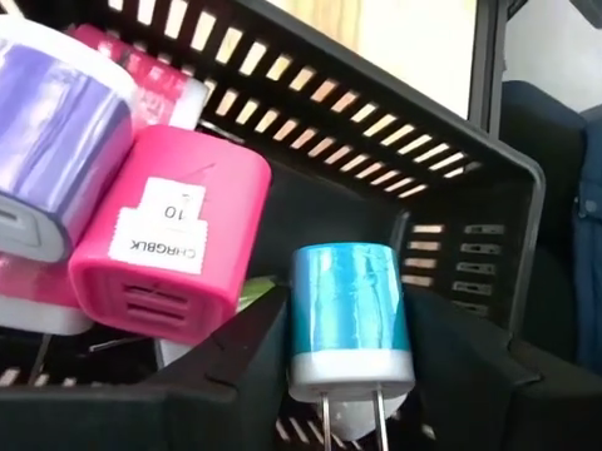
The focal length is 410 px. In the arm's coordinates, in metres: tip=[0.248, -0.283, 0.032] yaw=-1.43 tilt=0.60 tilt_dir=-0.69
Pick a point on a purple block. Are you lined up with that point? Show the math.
Purple block: pixel (14, 130)
Spot straight below the gripper: (349, 300)
Error right in the picture ~ -0.072 m
Error up in the picture ~ 0.033 m
Picture right, in the arm's axes = (cos(yaw), sin(yaw)) = (cos(-1.43), sin(-1.43)) = (0.140, -0.990)
Picture up, in the arm's axes = (-sin(yaw), cos(yaw)) = (0.990, 0.140)
Move = error right * picture right + error up * picture up = -0.072 * (0.140, -0.990) + 0.033 * (0.990, 0.140) = (0.023, 0.076) m
New position = tip + move = (0.248, -0.283) + (0.023, 0.076) = (0.271, -0.207) m
Length of the move = sqrt(0.023**2 + 0.076**2) = 0.079 m
Lined up (within 0.02 m)? 0.079 >= 0.02, so no
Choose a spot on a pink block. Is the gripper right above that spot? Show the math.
Pink block: pixel (172, 238)
Spot straight below the gripper: (349, 300)
Error right in the picture ~ -0.047 m
Error up in the picture ~ 0.016 m
Picture right, in the arm's axes = (cos(yaw), sin(yaw)) = (cos(-1.43), sin(-1.43)) = (0.140, -0.990)
Picture up, in the arm's axes = (-sin(yaw), cos(yaw)) = (0.990, 0.140)
Move = error right * picture right + error up * picture up = -0.047 * (0.140, -0.990) + 0.016 * (0.990, 0.140) = (0.009, 0.049) m
New position = tip + move = (0.248, -0.283) + (0.009, 0.049) = (0.257, -0.234) m
Length of the move = sqrt(0.009**2 + 0.049**2) = 0.050 m
Lined up (within 0.02 m)? 0.050 >= 0.02, so no
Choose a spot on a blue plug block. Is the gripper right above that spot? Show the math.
Blue plug block: pixel (346, 295)
Spot straight below the gripper: (349, 300)
Error right in the picture ~ -0.009 m
Error up in the picture ~ 0.003 m
Picture right, in the arm's axes = (cos(yaw), sin(yaw)) = (cos(-1.43), sin(-1.43)) = (0.140, -0.990)
Picture up, in the arm's axes = (-sin(yaw), cos(yaw)) = (0.990, 0.140)
Move = error right * picture right + error up * picture up = -0.009 * (0.140, -0.990) + 0.003 * (0.990, 0.140) = (0.002, 0.009) m
New position = tip + move = (0.248, -0.283) + (0.002, 0.009) = (0.250, -0.274) m
Length of the move = sqrt(0.002**2 + 0.009**2) = 0.009 m
Lined up (within 0.02 m)? 0.009 < 0.02, so yes
